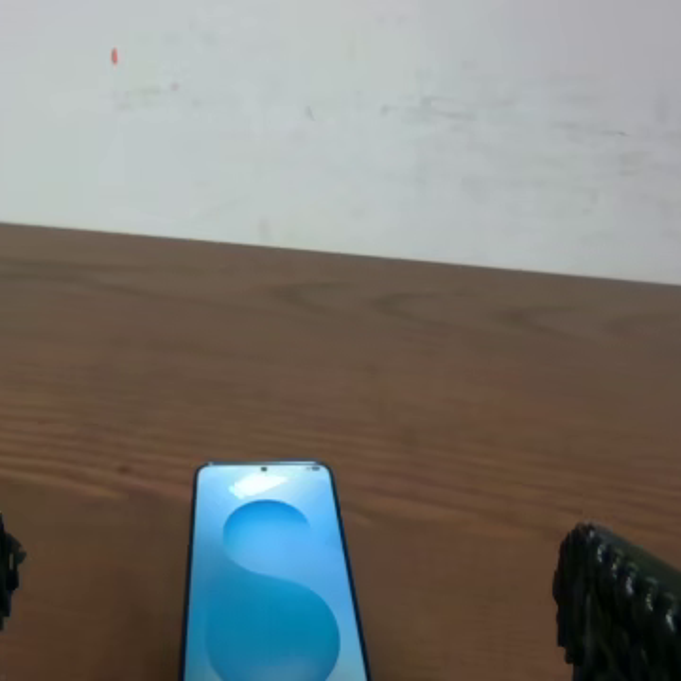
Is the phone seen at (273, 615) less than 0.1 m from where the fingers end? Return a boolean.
false

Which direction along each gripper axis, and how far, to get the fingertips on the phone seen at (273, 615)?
0.005 m left, 0.148 m down, 0.112 m forward

